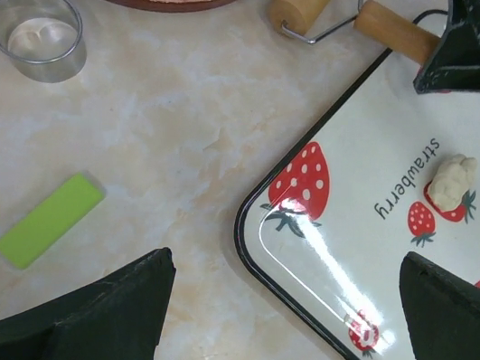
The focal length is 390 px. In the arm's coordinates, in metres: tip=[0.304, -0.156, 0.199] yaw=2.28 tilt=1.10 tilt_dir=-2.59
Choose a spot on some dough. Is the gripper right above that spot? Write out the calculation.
Dough: at (455, 175)
Where the gripper would land: (219, 279)
Offset right in the picture ≈ 0.217 m
Offset up in the picture ≈ 0.098 m
Picture right, in the arm's axes = (cos(yaw), sin(yaw)) = (cos(2.28), sin(2.28)) = (-0.651, 0.759)
Picture up, in the arm's axes = (-sin(yaw), cos(yaw)) = (-0.759, -0.651)
Move = offset right × picture right + offset up × picture up = 0.217 × (-0.651, 0.759) + 0.098 × (-0.759, -0.651) = (-0.216, 0.101) m
Goal = tip + move = (0.304, -0.156) + (-0.216, 0.101) = (0.088, -0.055) m
Length of the move = √((-0.216)² + 0.101²) = 0.238 m
Lined up (within 0.02 m)? 0.238 ≥ 0.02, so no
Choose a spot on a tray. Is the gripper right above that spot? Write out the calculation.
Tray: at (338, 213)
Where the gripper would land: (219, 279)
Offset right in the picture ≈ 0.106 m
Offset up in the picture ≈ 0.059 m
Picture right, in the arm's axes = (cos(yaw), sin(yaw)) = (cos(2.28), sin(2.28)) = (-0.651, 0.759)
Picture up, in the arm's axes = (-sin(yaw), cos(yaw)) = (-0.759, -0.651)
Move = offset right × picture right + offset up × picture up = 0.106 × (-0.651, 0.759) + 0.059 × (-0.759, -0.651) = (-0.114, 0.042) m
Goal = tip + move = (0.304, -0.156) + (-0.114, 0.042) = (0.190, -0.114) m
Length of the move = √((-0.114)² + 0.042²) = 0.121 m
Lined up (within 0.02 m)? 0.121 ≥ 0.02, so no
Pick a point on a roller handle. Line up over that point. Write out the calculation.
Roller handle: at (381, 23)
Where the gripper would land: (219, 279)
Offset right in the picture ≈ 0.126 m
Offset up in the picture ≈ 0.219 m
Picture right, in the arm's axes = (cos(yaw), sin(yaw)) = (cos(2.28), sin(2.28)) = (-0.651, 0.759)
Picture up, in the arm's axes = (-sin(yaw), cos(yaw)) = (-0.759, -0.651)
Move = offset right × picture right + offset up × picture up = 0.126 × (-0.651, 0.759) + 0.219 × (-0.759, -0.651) = (-0.248, -0.047) m
Goal = tip + move = (0.304, -0.156) + (-0.248, -0.047) = (0.056, -0.203) m
Length of the move = √((-0.248)² + (-0.047)²) = 0.252 m
Lined up already (within 0.02 m)? 0.252 ≥ 0.02, so no
